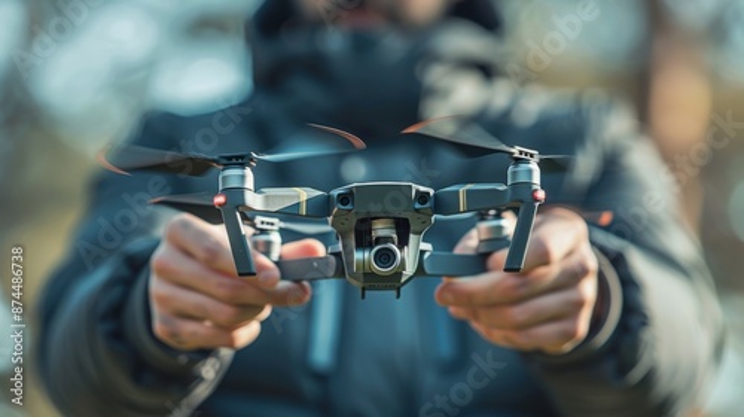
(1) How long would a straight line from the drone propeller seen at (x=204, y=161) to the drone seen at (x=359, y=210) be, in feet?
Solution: about 0.4 feet
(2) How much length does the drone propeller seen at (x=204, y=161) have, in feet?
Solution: about 0.7 feet
